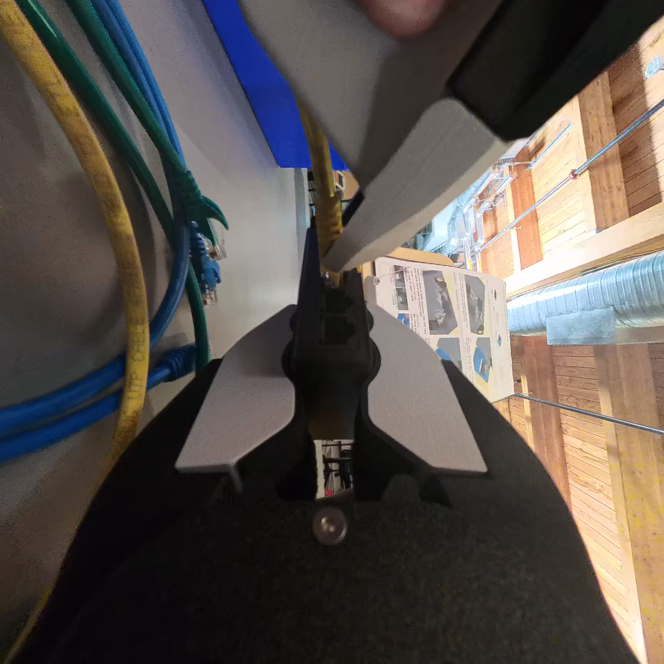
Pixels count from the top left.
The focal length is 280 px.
Give me the depth of the instruction sheet @ (x=449, y=323). I need it in metres.
Answer:
0.543
Give me the depth of the spot at pixel (x=36, y=459). I need it in metres.
Answer:
0.076
Give me the depth of the spot at pixel (x=45, y=531). I need it in metres.
Answer:
0.078
Give me the depth of the spot at pixel (x=264, y=207). I need it in metres.
Answer:
0.312
Give me the depth of the spot at pixel (x=175, y=38). I need it in metres.
Answer:
0.157
